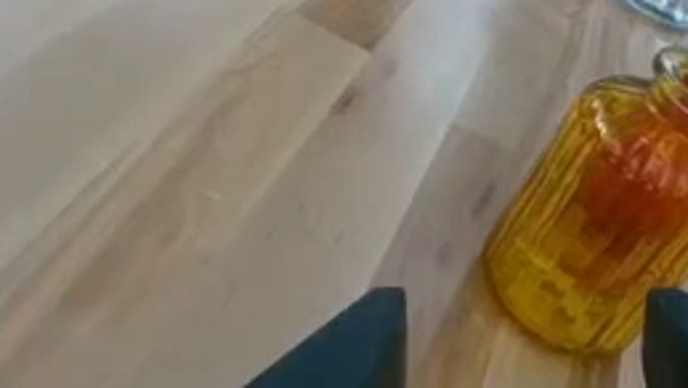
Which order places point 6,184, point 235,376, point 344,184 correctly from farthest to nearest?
1. point 344,184
2. point 6,184
3. point 235,376

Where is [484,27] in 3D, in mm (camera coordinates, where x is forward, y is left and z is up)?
(429, -72, 84)

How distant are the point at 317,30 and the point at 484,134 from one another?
0.08m

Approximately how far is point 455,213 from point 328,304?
7.2 cm

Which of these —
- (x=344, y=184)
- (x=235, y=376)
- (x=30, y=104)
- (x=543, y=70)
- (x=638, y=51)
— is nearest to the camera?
(x=235, y=376)

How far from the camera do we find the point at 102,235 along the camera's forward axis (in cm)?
25.3

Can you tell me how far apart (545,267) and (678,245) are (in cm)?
4.1

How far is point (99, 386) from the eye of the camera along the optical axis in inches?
8.60

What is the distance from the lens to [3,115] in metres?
0.28

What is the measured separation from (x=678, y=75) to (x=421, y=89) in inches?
5.63

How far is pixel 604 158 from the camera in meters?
0.24

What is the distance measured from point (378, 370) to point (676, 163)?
0.598 ft

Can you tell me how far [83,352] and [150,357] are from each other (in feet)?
0.05

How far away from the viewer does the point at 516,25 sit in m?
0.44

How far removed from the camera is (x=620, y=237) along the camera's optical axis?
0.807 ft

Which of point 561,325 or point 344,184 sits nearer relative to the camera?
point 561,325

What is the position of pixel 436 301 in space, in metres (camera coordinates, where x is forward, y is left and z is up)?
(0.276, -0.031, -0.035)

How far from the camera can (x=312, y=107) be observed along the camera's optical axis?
0.33m

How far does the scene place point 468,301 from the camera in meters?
0.28

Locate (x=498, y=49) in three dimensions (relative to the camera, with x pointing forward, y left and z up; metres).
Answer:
(0.418, -0.077, 0.071)

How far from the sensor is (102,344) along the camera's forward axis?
0.746 ft

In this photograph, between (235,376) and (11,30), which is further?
(11,30)
